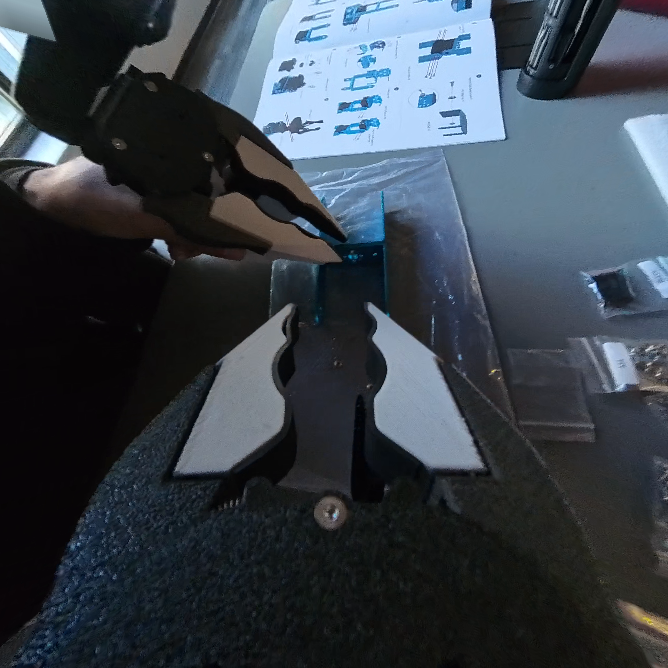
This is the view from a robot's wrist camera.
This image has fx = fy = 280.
Operator: Check whether the distance from the camera to the surface at (x=339, y=260) exceeds 430 millimetres. True or false?
Robot: false
Operator: is the surface at (x=582, y=456) closer than 80 millimetres to the camera
True or false?
Robot: false
Operator: Please tell me the depth of the surface at (x=593, y=413) as seen from the camera. [millimeters] Tell me briefly.
Robot: Looks like 176 millimetres.
